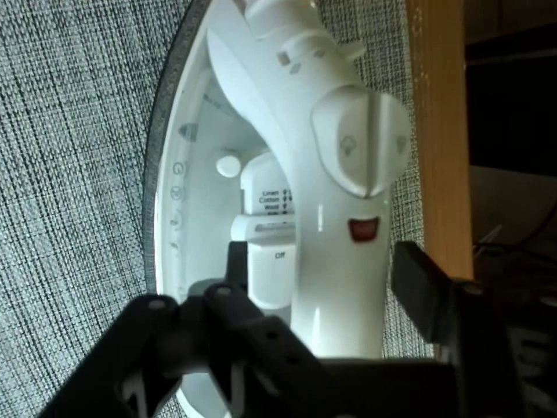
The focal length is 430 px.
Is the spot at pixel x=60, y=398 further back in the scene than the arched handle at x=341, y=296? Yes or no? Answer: No.
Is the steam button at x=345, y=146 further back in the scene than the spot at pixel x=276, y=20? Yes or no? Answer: No.
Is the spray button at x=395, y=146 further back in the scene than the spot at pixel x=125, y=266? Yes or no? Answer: No.
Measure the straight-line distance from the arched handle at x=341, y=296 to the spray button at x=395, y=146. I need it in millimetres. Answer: 49 millimetres.
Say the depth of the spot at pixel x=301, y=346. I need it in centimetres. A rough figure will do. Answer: 9 centimetres.
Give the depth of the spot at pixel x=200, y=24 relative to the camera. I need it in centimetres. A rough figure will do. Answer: 19 centimetres.
